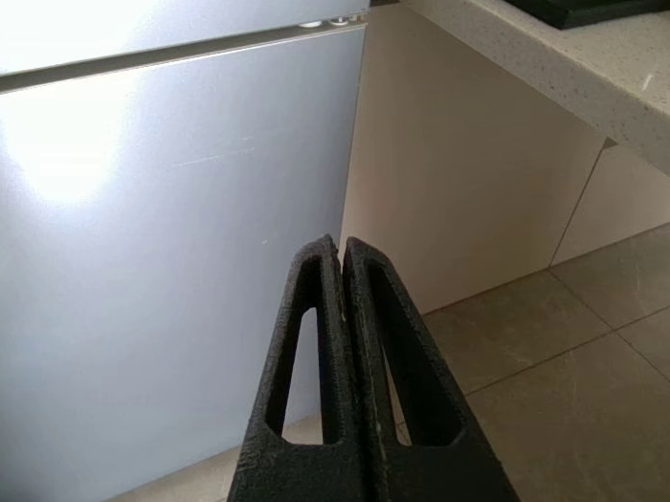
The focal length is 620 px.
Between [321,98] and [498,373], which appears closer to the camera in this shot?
[321,98]

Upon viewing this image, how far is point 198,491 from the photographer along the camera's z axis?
3.543 feet

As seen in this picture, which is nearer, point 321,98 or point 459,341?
point 321,98

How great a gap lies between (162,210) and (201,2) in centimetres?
24.6

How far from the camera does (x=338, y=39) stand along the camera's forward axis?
736 millimetres

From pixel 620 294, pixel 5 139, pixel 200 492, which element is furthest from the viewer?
pixel 620 294

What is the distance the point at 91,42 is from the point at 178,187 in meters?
0.202

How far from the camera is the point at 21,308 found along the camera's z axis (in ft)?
2.322

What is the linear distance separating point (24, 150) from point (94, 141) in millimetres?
70

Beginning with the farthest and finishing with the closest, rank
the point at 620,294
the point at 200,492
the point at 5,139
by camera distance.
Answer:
1. the point at 620,294
2. the point at 200,492
3. the point at 5,139

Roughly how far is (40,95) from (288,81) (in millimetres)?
279

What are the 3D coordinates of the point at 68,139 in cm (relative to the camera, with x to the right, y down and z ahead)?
(-27.5, -11.5, 61.9)

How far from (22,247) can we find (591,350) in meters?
1.210

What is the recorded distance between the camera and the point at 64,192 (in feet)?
2.135

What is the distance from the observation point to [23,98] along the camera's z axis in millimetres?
571

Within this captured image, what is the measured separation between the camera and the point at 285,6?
670mm

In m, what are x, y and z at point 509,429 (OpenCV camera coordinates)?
(0.342, 0.356, 1.237)

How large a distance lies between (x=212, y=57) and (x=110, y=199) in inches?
7.69

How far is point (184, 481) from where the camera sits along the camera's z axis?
1092mm

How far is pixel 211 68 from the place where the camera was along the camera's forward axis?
26.14 inches

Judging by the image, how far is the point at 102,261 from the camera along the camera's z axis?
73.2 centimetres

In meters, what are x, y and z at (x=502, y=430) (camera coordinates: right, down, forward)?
(0.326, 0.357, 1.233)

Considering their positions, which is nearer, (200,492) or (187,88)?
(187,88)
